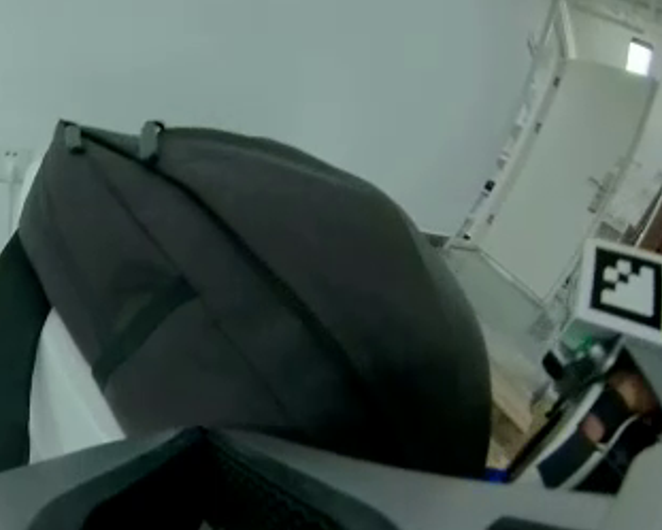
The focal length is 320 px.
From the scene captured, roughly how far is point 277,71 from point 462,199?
1.787 m

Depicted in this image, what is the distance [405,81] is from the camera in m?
1.226

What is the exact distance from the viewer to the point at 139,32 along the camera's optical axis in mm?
515

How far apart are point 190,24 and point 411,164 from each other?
1201mm

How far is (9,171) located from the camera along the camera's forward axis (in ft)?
1.443

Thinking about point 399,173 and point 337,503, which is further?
point 399,173

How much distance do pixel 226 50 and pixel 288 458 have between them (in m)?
0.866

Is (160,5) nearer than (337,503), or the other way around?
(337,503)

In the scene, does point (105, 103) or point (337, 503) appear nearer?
point (337, 503)

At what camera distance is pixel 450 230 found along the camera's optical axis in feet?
7.968

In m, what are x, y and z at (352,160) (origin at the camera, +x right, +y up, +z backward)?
(0.093, 0.396, -1.259)

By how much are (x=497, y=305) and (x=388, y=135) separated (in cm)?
123.8

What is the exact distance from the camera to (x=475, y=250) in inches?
127.43

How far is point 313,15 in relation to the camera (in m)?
0.801

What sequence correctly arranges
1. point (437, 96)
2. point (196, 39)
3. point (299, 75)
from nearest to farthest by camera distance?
1. point (196, 39)
2. point (299, 75)
3. point (437, 96)

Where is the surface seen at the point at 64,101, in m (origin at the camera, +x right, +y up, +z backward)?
(-0.517, 0.364, -0.469)

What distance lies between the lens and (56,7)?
14.36 inches

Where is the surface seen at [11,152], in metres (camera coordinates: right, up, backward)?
(-0.638, 0.259, -0.428)

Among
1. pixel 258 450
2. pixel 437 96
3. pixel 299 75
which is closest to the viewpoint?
pixel 258 450

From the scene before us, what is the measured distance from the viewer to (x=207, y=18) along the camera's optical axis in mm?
606

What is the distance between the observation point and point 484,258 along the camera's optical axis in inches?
120.61

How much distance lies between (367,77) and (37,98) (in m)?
1.004

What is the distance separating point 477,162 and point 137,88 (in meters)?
2.102
